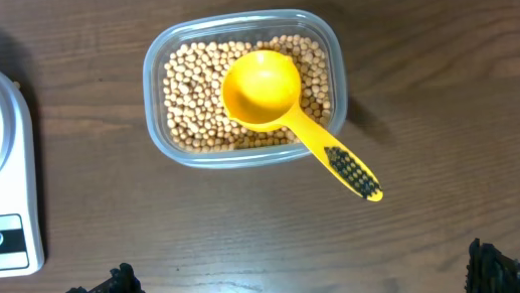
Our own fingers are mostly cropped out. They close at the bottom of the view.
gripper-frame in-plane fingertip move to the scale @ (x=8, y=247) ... Left 27.9 centimetres, down 13.0 centimetres.
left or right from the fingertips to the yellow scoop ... Left.
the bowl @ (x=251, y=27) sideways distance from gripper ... Left 3.5 centimetres.
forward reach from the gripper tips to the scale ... 18.2 centimetres.
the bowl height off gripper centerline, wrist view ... Up 6.5 centimetres.
